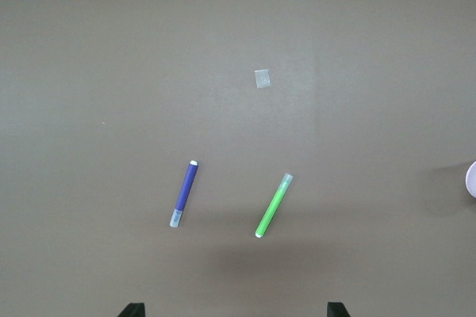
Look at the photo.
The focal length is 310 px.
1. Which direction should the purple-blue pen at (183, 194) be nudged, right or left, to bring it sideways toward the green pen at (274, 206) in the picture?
right
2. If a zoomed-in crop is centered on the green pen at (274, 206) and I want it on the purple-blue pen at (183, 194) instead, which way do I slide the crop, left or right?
left
